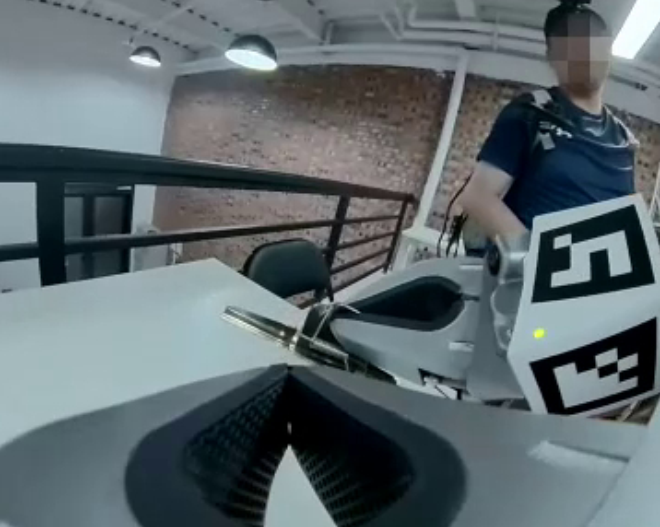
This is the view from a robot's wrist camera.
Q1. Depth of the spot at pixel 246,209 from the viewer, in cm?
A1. roughly 420.4 cm

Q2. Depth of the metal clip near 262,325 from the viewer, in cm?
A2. roughly 22.4 cm

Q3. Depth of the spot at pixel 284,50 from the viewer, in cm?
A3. roughly 315.4 cm

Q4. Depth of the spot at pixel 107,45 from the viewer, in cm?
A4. roughly 309.1 cm

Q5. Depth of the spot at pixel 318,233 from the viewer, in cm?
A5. roughly 355.7 cm

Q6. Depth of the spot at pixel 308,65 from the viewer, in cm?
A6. roughly 323.9 cm

